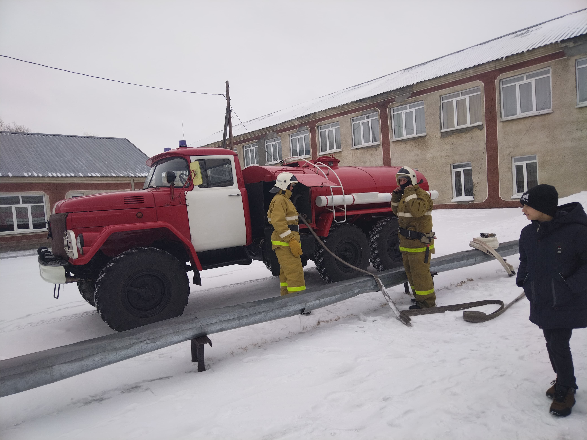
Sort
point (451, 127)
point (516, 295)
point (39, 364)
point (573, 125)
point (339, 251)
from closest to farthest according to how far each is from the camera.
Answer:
point (39, 364) → point (516, 295) → point (339, 251) → point (573, 125) → point (451, 127)

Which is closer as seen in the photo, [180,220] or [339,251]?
[180,220]

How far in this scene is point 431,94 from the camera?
16875mm

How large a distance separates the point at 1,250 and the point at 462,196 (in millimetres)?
20288

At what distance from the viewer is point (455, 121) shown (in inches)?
643

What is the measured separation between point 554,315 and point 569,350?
0.29 meters

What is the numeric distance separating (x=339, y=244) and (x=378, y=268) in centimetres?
120

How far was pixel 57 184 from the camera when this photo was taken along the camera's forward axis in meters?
17.5

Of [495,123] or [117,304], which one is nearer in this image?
[117,304]

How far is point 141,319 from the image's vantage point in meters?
4.54

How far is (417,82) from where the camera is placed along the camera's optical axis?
17062mm

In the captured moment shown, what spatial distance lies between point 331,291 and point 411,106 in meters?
15.3

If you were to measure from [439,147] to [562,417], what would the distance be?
15.7 metres

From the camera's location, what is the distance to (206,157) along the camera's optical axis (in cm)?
557

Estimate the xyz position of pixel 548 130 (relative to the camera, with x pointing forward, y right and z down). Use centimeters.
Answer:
(1398, 954, -334)

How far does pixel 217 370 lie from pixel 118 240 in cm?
240

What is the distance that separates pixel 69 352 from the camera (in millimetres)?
3197

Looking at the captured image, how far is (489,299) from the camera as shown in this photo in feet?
17.4

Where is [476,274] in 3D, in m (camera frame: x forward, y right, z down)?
(6.81, 3.33, 0.98)

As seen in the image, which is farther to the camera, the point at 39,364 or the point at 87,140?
the point at 87,140

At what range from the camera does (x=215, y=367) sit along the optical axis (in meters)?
3.74

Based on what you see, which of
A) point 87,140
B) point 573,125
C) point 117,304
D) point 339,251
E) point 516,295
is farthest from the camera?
point 87,140

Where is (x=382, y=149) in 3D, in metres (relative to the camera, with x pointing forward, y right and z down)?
(18.80, 4.49, -3.54)
